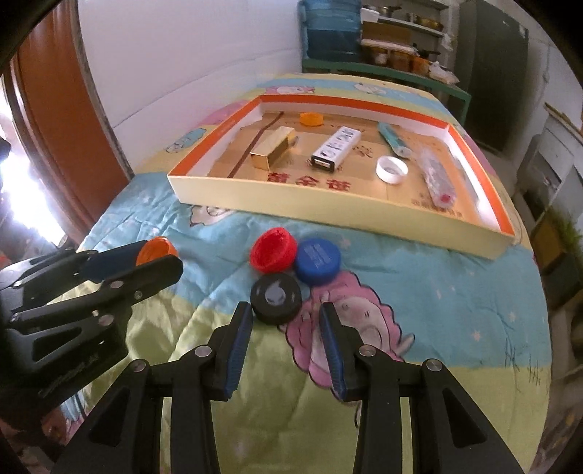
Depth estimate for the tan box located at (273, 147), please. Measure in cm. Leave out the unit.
20.2
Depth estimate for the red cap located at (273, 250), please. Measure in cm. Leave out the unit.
14.4
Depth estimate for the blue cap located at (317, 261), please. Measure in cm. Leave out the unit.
13.4
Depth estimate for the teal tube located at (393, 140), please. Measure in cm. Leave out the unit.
21.6
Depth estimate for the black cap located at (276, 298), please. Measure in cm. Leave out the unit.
12.3
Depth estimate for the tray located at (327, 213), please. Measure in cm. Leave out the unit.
15.5
